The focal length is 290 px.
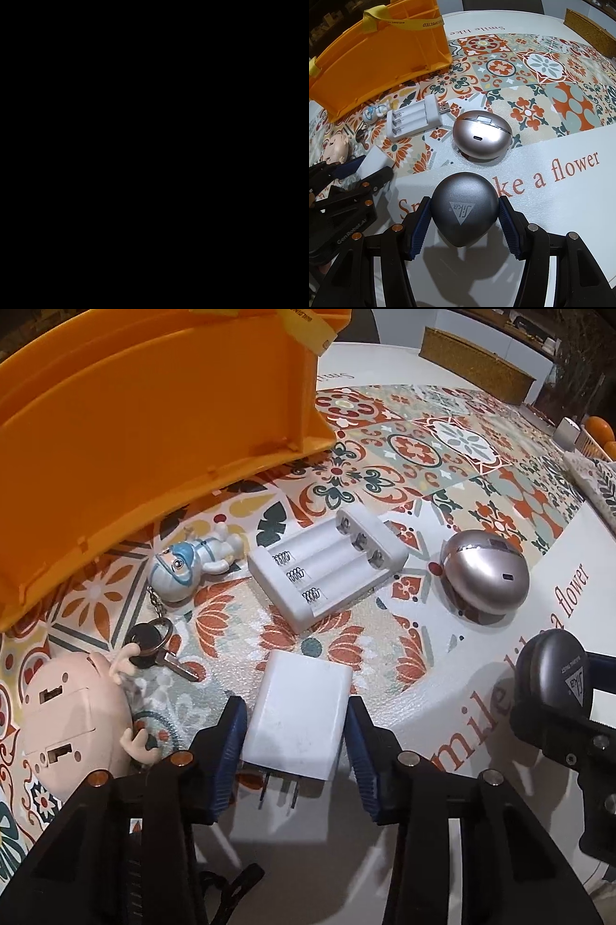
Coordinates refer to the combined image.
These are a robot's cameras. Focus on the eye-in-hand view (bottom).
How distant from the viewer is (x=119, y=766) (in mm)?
86

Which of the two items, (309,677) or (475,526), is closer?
(309,677)

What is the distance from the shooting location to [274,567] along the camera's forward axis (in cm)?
13.7

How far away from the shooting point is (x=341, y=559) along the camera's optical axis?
15.3 centimetres

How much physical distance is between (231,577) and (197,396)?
104mm

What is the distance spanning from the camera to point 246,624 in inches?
5.59

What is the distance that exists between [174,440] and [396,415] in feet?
0.805

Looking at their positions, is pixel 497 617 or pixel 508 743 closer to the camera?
pixel 508 743

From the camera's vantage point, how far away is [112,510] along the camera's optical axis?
14.0cm

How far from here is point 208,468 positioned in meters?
0.162

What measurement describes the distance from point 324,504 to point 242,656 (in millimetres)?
111

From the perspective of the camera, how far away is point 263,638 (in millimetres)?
140

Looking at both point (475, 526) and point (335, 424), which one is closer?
point (475, 526)

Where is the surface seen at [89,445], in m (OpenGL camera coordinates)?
(-0.105, 0.087, -0.094)

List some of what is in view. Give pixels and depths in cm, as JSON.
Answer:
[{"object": "patterned tablecloth", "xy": [393, 451], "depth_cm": 21.5}, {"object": "white battery holder", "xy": [325, 559], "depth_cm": 15.2}, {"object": "orange box", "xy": [108, 428], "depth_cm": 9.4}, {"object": "white plug charger", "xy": [298, 712], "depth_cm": 10.4}, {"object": "silver egg case", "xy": [482, 574], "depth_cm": 13.5}, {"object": "astronaut keychain", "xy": [188, 565], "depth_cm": 12.8}]

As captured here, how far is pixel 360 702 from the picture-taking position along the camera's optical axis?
0.369ft

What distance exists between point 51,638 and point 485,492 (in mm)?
352

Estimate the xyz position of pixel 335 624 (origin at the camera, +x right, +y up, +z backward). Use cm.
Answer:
(1.4, -0.4, -14.5)
